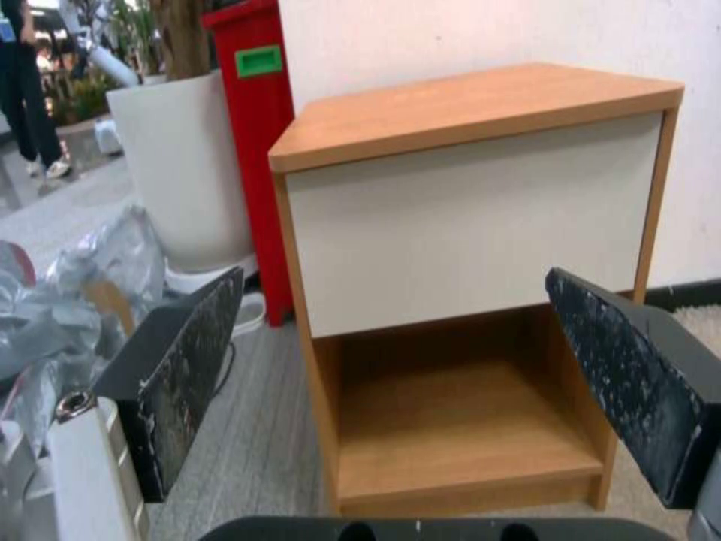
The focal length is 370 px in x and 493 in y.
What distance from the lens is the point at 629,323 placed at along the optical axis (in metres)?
0.086

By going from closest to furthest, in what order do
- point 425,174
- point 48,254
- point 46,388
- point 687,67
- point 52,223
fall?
point 425,174 < point 46,388 < point 687,67 < point 48,254 < point 52,223

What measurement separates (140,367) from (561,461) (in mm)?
569

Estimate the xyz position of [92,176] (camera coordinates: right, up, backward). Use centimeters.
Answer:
(-208.7, 53.7, -283.7)

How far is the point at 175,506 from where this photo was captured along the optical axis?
0.609m

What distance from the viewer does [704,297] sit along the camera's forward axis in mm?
812

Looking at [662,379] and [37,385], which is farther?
[37,385]

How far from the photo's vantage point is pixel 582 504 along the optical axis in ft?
1.718

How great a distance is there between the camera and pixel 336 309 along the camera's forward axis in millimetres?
403

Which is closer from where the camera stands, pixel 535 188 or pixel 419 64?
pixel 535 188

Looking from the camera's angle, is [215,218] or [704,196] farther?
[215,218]

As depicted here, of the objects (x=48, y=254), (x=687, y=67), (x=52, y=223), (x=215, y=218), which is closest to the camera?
(x=687, y=67)

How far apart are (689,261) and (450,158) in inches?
30.14

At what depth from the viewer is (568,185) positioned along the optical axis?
1.172 ft

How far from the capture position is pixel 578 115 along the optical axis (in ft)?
1.062

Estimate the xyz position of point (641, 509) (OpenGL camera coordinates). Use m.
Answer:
(0.403, -0.259, -0.518)

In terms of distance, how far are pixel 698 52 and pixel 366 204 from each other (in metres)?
0.706

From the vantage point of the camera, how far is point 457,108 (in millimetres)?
385

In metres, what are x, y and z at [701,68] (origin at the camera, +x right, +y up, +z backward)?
(0.618, 0.271, -0.656)

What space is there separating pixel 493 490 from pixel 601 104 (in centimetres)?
39.5

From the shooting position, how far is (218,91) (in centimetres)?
89.9

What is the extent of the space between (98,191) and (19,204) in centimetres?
56.0

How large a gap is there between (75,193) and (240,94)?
93.60 inches
